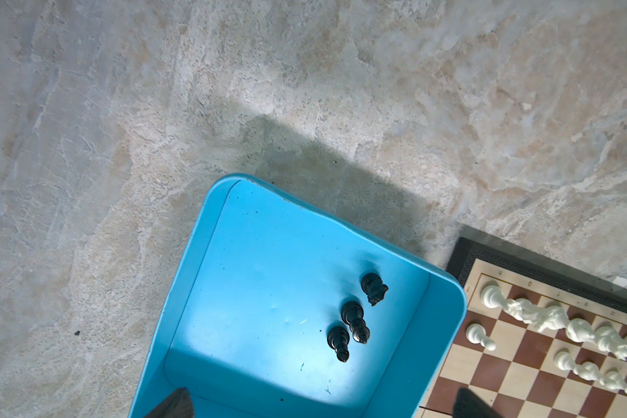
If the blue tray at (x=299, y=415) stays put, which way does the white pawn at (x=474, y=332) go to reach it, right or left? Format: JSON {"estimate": "left"}
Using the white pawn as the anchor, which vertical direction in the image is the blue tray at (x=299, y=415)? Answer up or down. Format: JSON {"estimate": "down"}
